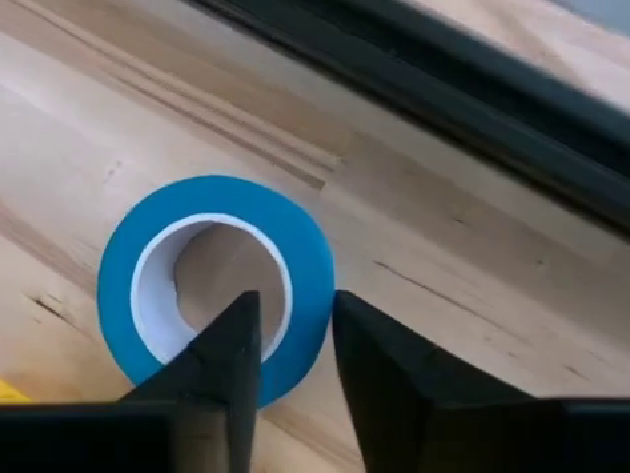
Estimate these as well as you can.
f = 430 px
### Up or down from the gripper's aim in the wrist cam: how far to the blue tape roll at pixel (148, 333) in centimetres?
1.0 centimeters down

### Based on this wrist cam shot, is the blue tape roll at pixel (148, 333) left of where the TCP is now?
yes

